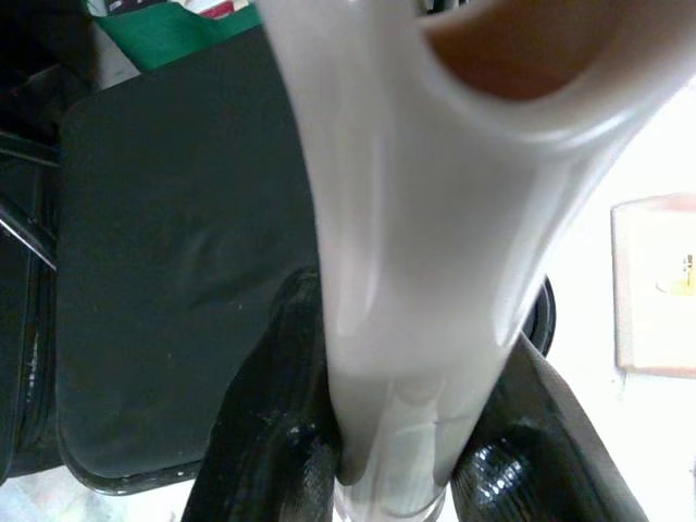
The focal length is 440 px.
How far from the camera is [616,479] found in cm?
5.8

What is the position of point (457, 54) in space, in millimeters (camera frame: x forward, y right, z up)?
(54, 13, 25)

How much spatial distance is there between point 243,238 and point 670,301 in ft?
2.04

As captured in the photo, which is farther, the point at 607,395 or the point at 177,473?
the point at 607,395

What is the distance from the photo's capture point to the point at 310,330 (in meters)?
0.06

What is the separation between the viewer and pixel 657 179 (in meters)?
0.69

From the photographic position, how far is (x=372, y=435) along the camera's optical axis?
0.06 m

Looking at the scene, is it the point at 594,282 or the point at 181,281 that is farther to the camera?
the point at 594,282

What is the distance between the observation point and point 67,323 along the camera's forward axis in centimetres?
39.0

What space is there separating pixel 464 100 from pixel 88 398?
1.341ft

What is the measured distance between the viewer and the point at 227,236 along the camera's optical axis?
365mm

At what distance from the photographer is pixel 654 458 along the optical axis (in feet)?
1.99

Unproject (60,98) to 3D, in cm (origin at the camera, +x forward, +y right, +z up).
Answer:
(90.7, -60.0, 33.1)

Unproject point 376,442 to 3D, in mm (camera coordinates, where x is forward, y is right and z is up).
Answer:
(64, 4, -27)

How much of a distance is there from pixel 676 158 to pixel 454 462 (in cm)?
81.5

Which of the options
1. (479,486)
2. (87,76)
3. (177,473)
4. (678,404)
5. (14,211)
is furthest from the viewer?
(87,76)

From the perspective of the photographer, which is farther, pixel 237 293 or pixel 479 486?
pixel 237 293

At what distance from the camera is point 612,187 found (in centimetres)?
70.6

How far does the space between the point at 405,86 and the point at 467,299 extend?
29 millimetres

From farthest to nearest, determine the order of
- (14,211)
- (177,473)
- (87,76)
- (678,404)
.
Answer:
(87,76)
(678,404)
(14,211)
(177,473)

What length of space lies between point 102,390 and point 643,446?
0.67 m

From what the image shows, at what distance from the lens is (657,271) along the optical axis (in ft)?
2.16

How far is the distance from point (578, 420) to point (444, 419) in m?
0.02
